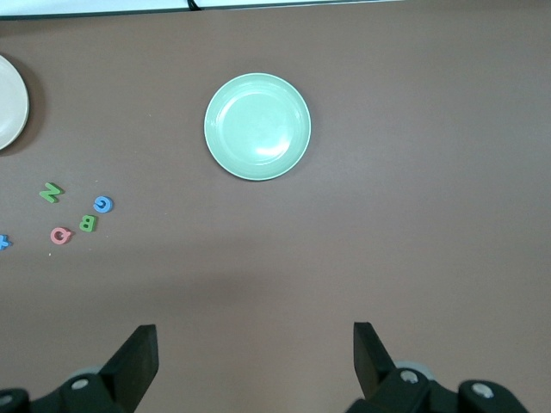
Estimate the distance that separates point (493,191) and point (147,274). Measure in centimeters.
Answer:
69.9 centimetres
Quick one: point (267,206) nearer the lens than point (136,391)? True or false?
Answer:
False
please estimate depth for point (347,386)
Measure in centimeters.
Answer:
66.4 centimetres
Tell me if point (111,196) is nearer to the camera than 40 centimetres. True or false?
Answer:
False
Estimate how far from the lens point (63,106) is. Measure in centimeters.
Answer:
63.7 centimetres
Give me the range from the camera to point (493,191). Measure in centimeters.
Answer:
64.9 centimetres
